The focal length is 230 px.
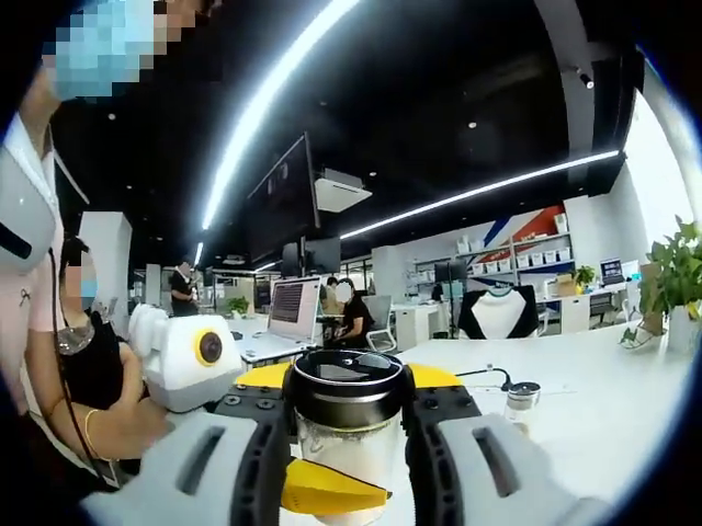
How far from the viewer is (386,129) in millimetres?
2444

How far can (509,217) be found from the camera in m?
4.289

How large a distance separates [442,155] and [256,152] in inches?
101.95

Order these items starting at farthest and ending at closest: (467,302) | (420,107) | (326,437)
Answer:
(420,107) > (467,302) > (326,437)

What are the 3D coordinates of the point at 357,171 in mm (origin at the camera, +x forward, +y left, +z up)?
(3288, -126, 1361)

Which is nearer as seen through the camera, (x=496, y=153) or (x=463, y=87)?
(x=463, y=87)

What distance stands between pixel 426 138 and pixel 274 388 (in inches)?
123.61

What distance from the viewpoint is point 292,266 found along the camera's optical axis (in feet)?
6.998

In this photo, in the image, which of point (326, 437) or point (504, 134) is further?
point (504, 134)

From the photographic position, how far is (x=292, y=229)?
0.770 metres

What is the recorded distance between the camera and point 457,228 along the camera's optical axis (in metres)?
5.202

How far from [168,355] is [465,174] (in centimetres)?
406.8

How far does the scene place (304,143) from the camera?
69.9 centimetres

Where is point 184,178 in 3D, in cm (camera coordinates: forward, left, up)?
(270.8, 250.5, 128.4)

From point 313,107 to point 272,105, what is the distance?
1.451 ft

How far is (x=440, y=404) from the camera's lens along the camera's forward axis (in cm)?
6.7

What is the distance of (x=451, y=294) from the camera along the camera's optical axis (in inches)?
143.05

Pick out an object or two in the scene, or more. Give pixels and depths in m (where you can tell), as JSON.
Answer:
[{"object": "potted plant", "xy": [671, 288]}, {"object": "jar", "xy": [521, 401], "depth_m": 0.204}]
